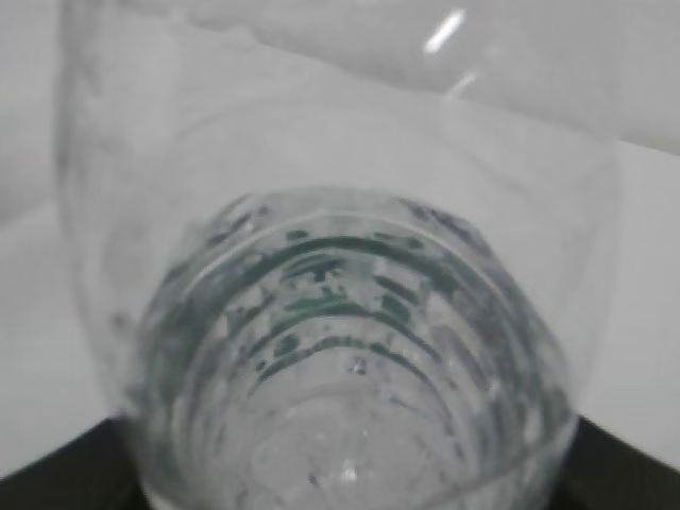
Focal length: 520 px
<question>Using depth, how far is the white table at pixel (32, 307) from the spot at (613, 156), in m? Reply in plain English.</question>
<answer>The actual distance between the white table at pixel (32, 307) and the spot at (613, 156) is close to 0.376 metres.</answer>
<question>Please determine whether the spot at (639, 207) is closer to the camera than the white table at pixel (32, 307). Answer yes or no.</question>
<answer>No</answer>
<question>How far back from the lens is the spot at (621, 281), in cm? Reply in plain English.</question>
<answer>The spot at (621, 281) is at a depth of 27.9 centimetres.</answer>
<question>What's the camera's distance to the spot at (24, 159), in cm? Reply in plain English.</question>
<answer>From where the picture was taken, the spot at (24, 159) is about 33.0 centimetres away.</answer>
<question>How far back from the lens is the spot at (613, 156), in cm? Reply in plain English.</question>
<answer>From where the picture was taken, the spot at (613, 156) is about 38.1 centimetres away.</answer>
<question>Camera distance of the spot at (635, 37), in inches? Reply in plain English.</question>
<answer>Seen from the camera, the spot at (635, 37) lies at a depth of 14.6 inches.</answer>
